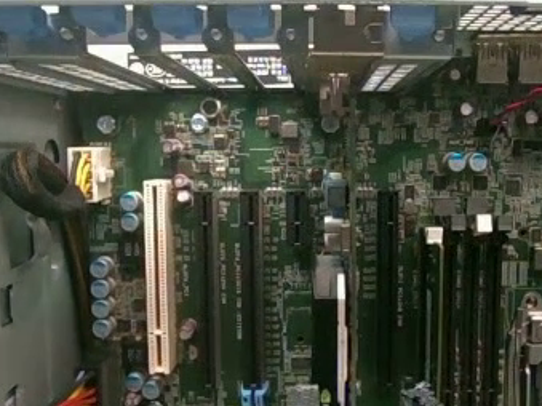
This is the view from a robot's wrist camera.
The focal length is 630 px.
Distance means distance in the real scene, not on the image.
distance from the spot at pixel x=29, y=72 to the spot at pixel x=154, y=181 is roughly 9 centimetres
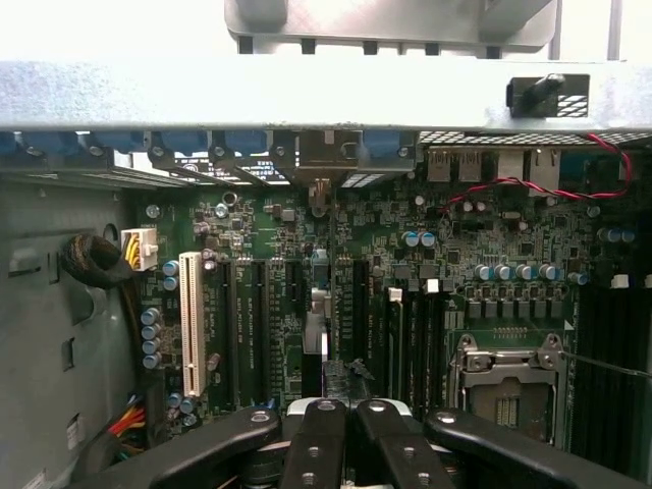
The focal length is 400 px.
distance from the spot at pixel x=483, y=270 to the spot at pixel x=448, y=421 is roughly 16 centimetres
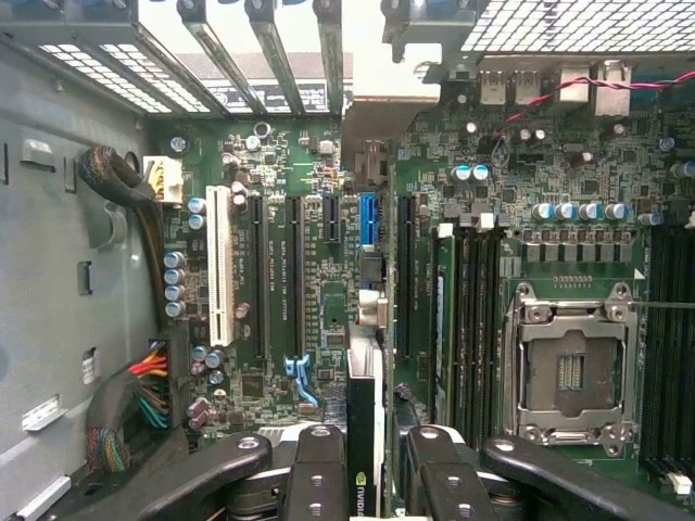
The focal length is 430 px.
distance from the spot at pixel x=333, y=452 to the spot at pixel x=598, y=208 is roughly 21 centimetres
